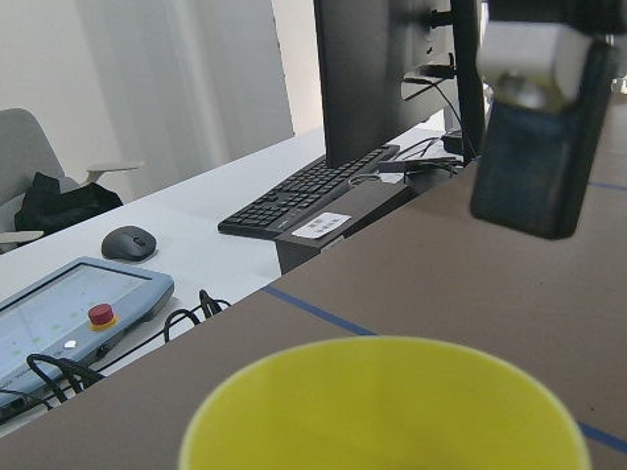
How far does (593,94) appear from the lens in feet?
0.576

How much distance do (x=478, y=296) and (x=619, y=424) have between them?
0.187 m

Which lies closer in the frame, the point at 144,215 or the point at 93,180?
the point at 144,215

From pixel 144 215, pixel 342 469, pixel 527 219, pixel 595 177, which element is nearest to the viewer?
pixel 342 469

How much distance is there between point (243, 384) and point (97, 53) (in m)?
2.383

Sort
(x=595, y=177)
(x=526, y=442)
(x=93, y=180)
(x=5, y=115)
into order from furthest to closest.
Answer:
(x=93, y=180), (x=5, y=115), (x=595, y=177), (x=526, y=442)

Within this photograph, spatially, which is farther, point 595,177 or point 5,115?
point 5,115

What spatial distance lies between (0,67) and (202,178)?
1185 mm

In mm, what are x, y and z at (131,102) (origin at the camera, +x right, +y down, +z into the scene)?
(-706, -515, 2398)

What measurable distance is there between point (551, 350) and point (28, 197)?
1.597 metres

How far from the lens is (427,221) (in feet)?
2.409

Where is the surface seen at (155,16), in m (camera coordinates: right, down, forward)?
(-0.574, -0.793, 2.238)

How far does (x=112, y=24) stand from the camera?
90.05 inches

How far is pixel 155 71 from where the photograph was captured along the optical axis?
7.795 ft

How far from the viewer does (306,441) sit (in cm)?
13.7

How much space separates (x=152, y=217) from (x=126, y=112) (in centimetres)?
139.7

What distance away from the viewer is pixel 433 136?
1.265 m

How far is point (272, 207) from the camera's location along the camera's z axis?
1055 mm

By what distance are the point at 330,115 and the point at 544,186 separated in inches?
24.81

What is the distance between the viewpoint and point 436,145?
47.86 inches

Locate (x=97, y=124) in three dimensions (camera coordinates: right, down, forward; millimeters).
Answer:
(-813, -415, 2327)

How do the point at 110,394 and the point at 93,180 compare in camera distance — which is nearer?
the point at 110,394

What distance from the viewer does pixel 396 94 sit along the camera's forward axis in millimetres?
919
